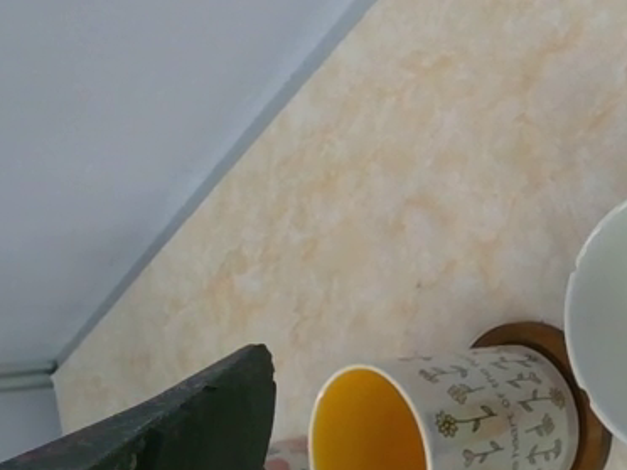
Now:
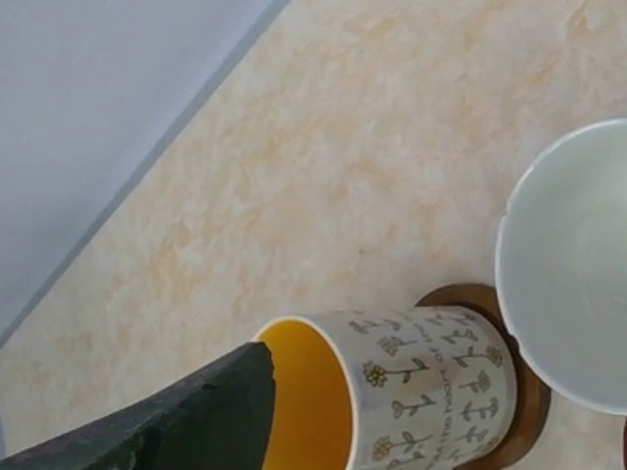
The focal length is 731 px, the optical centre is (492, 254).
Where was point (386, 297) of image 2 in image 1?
[446, 332]
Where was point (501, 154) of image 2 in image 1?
[560, 194]
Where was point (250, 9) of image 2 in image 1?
[305, 43]
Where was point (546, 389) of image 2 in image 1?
[609, 433]
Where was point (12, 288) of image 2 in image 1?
[73, 308]
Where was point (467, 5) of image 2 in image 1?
[525, 46]
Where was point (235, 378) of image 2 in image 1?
on the gripper
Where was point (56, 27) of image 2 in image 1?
[122, 66]
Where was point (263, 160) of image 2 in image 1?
[320, 192]
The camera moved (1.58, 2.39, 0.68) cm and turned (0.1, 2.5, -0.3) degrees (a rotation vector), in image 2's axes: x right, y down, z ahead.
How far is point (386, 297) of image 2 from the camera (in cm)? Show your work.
Match in image 1: (446, 332)
Lens distortion: small
Corrected for the turn = (446, 332) rotated by (-0.1, -2.5, 0.3) degrees = (413, 333)
Shift in y = 333 - 297 = 36 px
Pixels from centre = 333 - 254 = 79 px
Depth = (focal length * move down - pixels from centre * move ahead) / shift = (731 * 2.39 - 79 * 0.68) / 36 = (1747.09 - 53.72) / 36 = 1693.37 / 36 = 47.0 cm
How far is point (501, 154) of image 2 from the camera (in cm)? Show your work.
Match in image 1: (560, 194)
Lens distortion: small
Corrected for the turn = (560, 194) rotated by (-0.1, -2.5, 0.3) degrees = (528, 196)
Shift in y = 196 - 154 = 42 px
Pixels from centre = 196 - 254 = -58 px
Depth = (focal length * move down - pixels from centre * move ahead) / shift = (731 * 2.39 - (-58) * 0.68) / 42 = (1747.09 - (-39.44)) / 42 = 1786.53 / 42 = 42.5 cm
